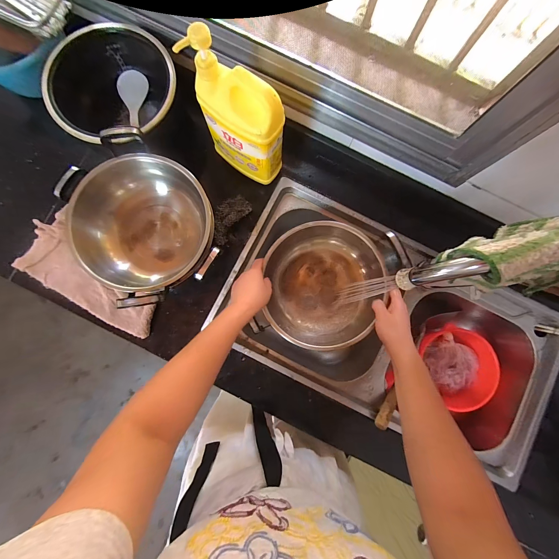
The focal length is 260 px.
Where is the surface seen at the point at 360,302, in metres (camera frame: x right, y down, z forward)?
(0.177, 0.050, 0.572)

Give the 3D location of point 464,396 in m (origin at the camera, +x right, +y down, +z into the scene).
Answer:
(0.466, 0.294, 0.658)

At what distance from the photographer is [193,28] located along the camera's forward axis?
0.341 meters

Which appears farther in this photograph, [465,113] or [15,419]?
[15,419]

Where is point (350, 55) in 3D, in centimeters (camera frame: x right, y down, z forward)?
(14.6, -45.9, 53.6)

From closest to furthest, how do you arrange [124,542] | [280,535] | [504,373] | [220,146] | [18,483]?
1. [124,542]
2. [280,535]
3. [220,146]
4. [504,373]
5. [18,483]

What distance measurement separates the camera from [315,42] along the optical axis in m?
0.540

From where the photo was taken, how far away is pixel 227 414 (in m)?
0.648

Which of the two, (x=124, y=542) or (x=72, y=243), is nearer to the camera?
(x=124, y=542)

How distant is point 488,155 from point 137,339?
735 millimetres

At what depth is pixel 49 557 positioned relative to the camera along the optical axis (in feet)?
0.542

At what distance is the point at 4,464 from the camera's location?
115.2 centimetres

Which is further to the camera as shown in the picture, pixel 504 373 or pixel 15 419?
pixel 15 419

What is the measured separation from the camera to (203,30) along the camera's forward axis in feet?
1.116

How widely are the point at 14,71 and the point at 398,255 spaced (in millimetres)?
805

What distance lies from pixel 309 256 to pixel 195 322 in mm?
291

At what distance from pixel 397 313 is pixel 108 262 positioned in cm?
54.5

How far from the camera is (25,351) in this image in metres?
1.169

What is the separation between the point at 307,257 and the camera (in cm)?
59.8

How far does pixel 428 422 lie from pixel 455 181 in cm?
43.6

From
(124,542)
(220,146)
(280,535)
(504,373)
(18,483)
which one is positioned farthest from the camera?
(18,483)

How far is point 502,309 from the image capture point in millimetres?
607

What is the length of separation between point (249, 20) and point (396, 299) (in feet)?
2.070
